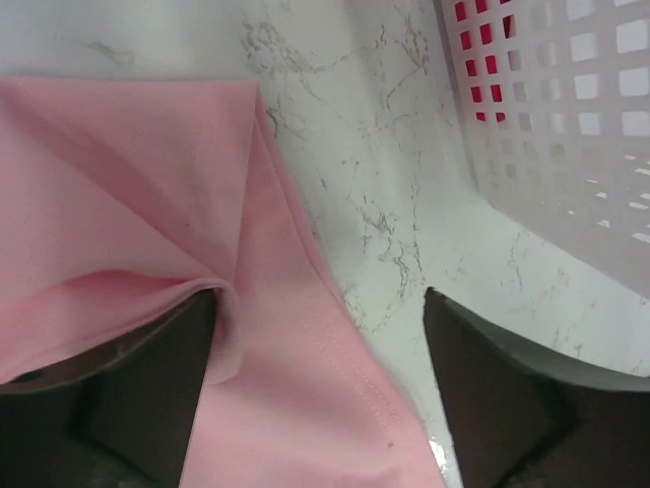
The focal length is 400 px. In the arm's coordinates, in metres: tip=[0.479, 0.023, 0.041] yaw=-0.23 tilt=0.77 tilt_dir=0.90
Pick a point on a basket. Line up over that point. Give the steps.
Basket: pixel (569, 153)
Where the gripper would land: (297, 284)
Gap right in the picture ≈ 0.068 m
Gap up in the picture ≈ 0.054 m
Picture right, in the arm's axes = (cos(yaw), sin(yaw)) = (cos(-0.23), sin(-0.23)) = (0.974, -0.228)
Picture up, in the arm's axes = (-sin(yaw), cos(yaw)) = (0.228, 0.974)
Move = gap right × picture right + gap up × picture up = 0.068 × (0.974, -0.228) + 0.054 × (0.228, 0.974) = (0.079, 0.037) m
Goal = tip + move = (0.479, 0.023) + (0.079, 0.037) = (0.558, 0.060) m
Distance to move = √(0.079² + 0.037²) = 0.087 m
Lined up before moving (within 0.02 m)? 0.087 ≥ 0.02, so no
